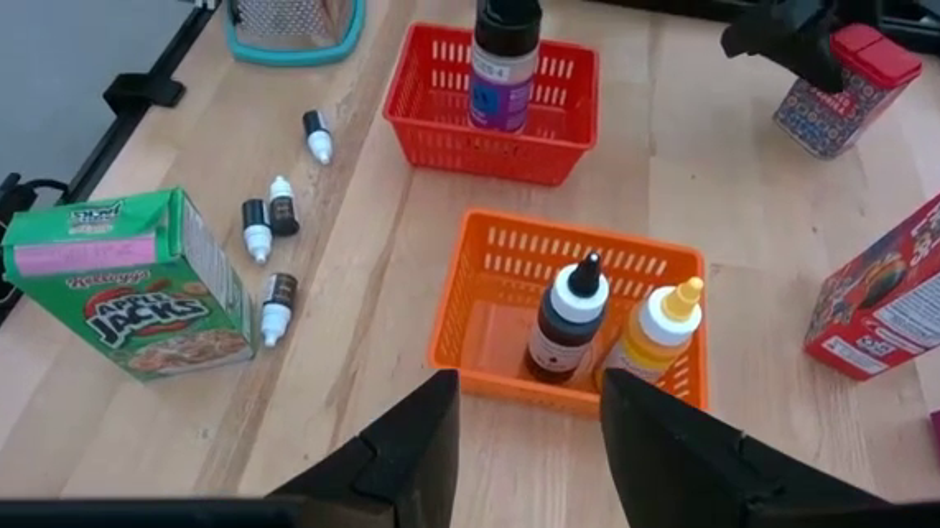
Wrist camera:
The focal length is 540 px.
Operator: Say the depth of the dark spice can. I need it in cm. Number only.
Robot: 36.6
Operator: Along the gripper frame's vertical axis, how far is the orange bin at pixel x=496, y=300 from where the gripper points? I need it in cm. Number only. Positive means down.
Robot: 7.5
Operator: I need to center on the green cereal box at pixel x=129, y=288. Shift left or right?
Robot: left
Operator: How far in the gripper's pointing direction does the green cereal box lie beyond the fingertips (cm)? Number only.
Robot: 14.1
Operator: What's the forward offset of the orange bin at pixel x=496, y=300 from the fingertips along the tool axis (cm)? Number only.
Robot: 25.2
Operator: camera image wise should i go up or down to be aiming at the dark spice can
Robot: up
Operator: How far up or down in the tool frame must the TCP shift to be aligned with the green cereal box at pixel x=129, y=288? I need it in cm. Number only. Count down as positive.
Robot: 2.7
